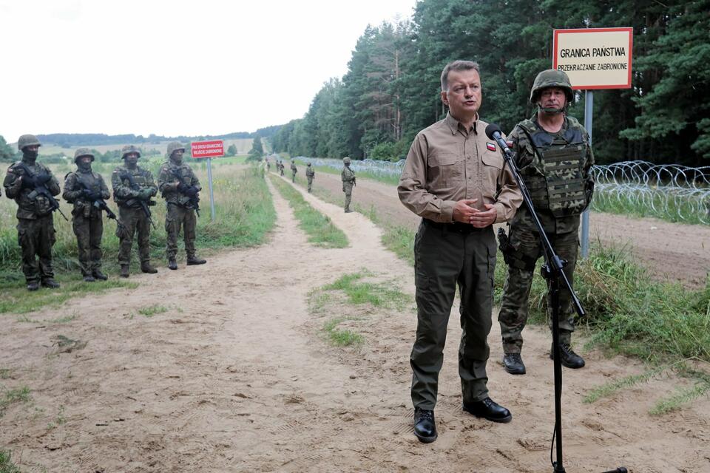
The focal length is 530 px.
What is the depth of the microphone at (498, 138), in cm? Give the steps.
Edge pixels: (486, 126), (511, 153)
Actual size across the line of sight ≈ 20.6 cm
Size in pixels = √((511 − 486)² + (153 − 126)²) = 37 px
Distance = focal length × actual size / size in pixels = 530 × 20.6 / 37 = 295.1 cm
